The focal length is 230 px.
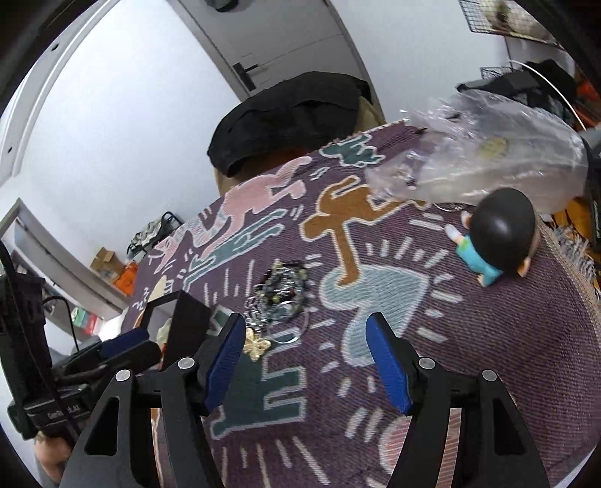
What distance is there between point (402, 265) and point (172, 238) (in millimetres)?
528

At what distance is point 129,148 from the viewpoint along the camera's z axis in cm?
126.1

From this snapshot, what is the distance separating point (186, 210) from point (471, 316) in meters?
2.039

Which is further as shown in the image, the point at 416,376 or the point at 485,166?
the point at 485,166

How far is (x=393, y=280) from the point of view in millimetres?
215

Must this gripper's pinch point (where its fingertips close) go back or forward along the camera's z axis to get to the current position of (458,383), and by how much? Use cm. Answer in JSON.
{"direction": "back", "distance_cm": 6.8}

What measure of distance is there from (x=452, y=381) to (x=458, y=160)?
0.634ft

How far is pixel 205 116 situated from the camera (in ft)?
4.213

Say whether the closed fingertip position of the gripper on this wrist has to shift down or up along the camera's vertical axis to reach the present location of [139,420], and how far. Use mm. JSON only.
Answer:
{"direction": "down", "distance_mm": 18}

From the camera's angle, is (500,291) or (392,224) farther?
(392,224)

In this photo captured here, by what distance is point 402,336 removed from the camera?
177 mm

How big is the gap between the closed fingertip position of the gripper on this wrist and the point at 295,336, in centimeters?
10.9

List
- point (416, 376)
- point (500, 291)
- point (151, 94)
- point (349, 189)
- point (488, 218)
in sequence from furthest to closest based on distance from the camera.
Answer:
point (151, 94) → point (349, 189) → point (500, 291) → point (488, 218) → point (416, 376)

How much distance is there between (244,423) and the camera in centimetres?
18.5

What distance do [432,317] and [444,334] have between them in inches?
0.78

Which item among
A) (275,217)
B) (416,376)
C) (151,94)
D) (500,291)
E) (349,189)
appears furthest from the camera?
(151,94)

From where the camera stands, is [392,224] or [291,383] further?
[392,224]

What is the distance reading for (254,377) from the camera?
217 mm

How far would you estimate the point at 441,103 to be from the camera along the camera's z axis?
23.0 centimetres

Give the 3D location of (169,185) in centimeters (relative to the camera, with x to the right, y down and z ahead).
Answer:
(-108.7, -59.1, 157.7)

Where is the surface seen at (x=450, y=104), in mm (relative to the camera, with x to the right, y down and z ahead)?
(203, -214, 220)

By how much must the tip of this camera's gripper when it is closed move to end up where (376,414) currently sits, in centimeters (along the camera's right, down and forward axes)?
(5.5, 8.5, 1.5)

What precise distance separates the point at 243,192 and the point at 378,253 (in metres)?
0.320

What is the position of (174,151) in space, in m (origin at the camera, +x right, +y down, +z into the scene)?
(-0.975, -0.799, 1.403)

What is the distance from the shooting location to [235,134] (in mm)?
565

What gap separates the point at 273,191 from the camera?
43.5 centimetres

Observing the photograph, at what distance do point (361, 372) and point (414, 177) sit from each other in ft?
0.718
